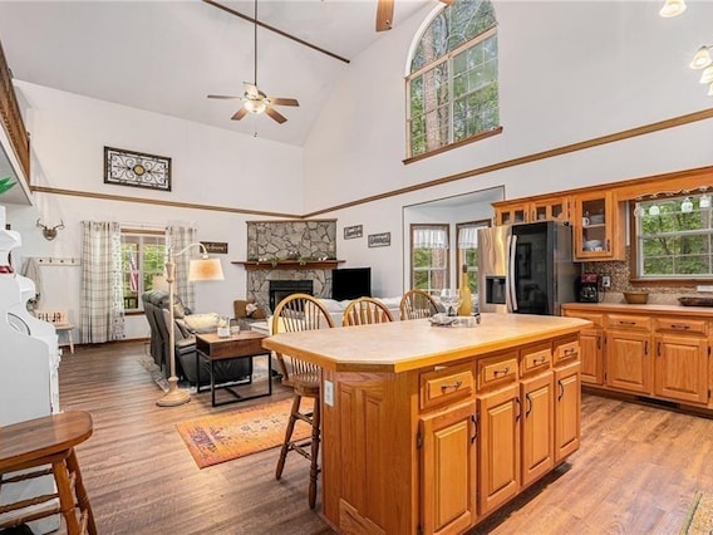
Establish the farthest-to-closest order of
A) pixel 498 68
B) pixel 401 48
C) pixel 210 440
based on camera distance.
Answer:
pixel 401 48 > pixel 498 68 > pixel 210 440

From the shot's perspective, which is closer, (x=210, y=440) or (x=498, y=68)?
(x=210, y=440)

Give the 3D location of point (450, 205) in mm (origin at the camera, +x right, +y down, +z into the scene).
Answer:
(1710, -1131, 6783)

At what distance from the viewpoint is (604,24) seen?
13.6 ft

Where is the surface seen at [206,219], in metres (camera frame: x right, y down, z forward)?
(-3.34, -1.08, 8.56)

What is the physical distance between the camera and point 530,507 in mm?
1976

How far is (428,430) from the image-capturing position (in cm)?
147

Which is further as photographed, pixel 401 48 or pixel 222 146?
pixel 222 146

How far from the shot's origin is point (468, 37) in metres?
5.90

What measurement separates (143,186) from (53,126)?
1.66m

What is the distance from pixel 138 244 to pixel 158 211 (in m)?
0.78

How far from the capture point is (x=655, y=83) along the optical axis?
3790 mm

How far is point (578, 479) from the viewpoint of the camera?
223 centimetres

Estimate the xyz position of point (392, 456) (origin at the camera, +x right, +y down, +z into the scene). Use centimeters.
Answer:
(14, 75, 149)

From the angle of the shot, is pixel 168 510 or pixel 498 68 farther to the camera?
pixel 498 68

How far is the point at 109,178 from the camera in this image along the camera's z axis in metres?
7.50

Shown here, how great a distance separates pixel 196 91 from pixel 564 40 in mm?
6628

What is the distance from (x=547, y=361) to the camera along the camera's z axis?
2.11 m

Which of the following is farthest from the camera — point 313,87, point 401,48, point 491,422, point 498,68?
point 313,87

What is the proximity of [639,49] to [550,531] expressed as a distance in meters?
4.65

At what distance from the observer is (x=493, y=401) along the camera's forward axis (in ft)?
5.78

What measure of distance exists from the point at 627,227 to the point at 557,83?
2.01 m

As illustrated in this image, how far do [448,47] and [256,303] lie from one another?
6.55 m
